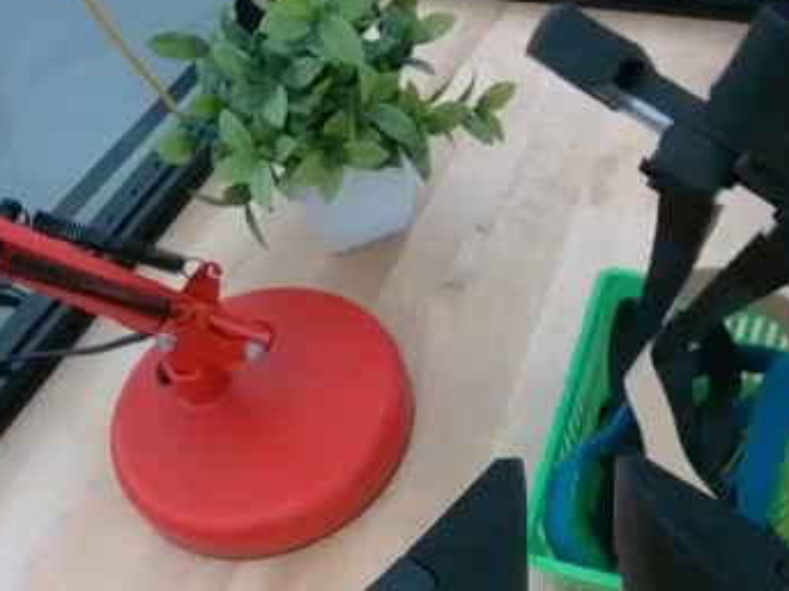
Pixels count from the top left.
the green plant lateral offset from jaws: left: 9.6 cm
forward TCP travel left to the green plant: 26.8 cm
